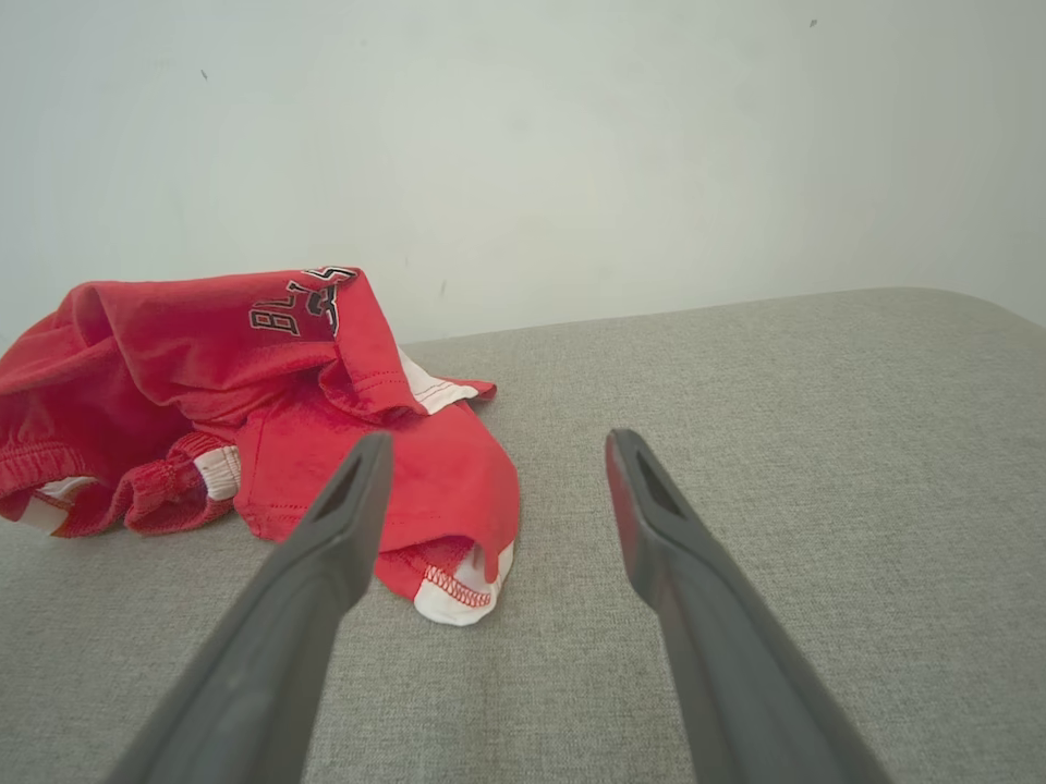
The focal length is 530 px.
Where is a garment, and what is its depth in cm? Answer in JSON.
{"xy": [181, 401], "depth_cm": 25.4}
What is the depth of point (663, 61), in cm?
48.6
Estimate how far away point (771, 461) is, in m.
0.254
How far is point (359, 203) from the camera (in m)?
0.565
